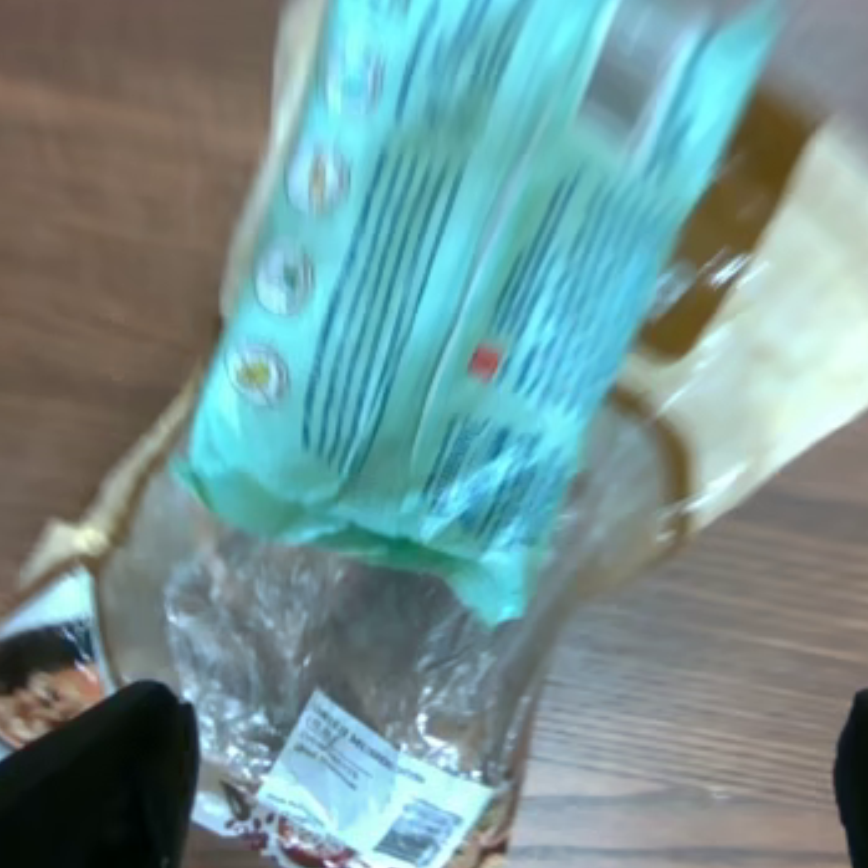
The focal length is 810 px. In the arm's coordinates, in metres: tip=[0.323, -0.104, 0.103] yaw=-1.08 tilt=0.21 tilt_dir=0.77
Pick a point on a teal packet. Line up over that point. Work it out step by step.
Teal packet: at (446, 269)
Spot straight below the gripper: (513, 552)
Offset right in the picture ≈ -0.013 m
Offset up in the picture ≈ 0.051 m
Picture right, in the arm's axes = (cos(yaw), sin(yaw)) = (cos(-1.08), sin(-1.08)) = (0.471, -0.882)
Picture up, in the arm's axes = (-sin(yaw), cos(yaw)) = (0.882, 0.471)
Move = offset right × picture right + offset up × picture up = -0.013 × (0.471, -0.882) + 0.051 × (0.882, 0.471) = (0.039, 0.035) m
New position = tip + move = (0.323, -0.104) + (0.039, 0.035) = (0.362, -0.069) m
Length of the move = √(0.039² + 0.035²) = 0.052 m
Lined up to begin with (within 0.02 m)? 0.052 ≥ 0.02, so no
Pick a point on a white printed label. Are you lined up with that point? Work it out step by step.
White printed label: at (354, 792)
Spot straight below the gripper: (513, 552)
Offset right in the picture ≈ -0.038 m
Offset up in the picture ≈ -0.071 m
Picture right, in the arm's axes = (cos(yaw), sin(yaw)) = (cos(-1.08), sin(-1.08)) = (0.471, -0.882)
Picture up, in the arm's axes = (-sin(yaw), cos(yaw)) = (0.882, 0.471)
Move = offset right × picture right + offset up × picture up = -0.038 × (0.471, -0.882) + (-0.071) × (0.882, 0.471) = (-0.081, 0.000) m
New position = tip + move = (0.323, -0.104) + (-0.081, 0.000) = (0.242, -0.104) m
Length of the move = √((-0.081)² + 0.000²) = 0.081 m
Lined up (within 0.02 m)? 0.081 ≥ 0.02, so no
